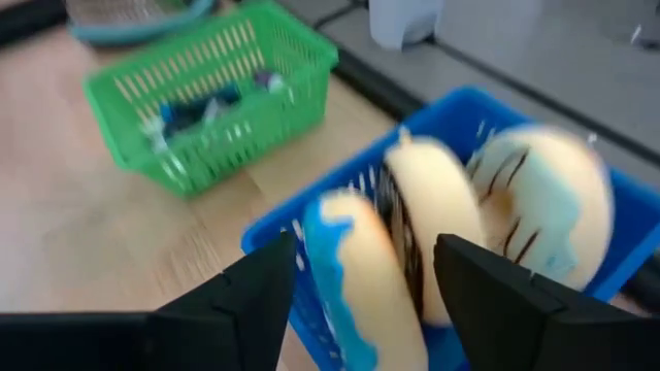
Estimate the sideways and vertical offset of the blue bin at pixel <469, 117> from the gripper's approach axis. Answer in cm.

right 6.7, up 2.6

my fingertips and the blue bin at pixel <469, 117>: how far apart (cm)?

11.8

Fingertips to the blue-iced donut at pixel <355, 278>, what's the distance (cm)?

1.2

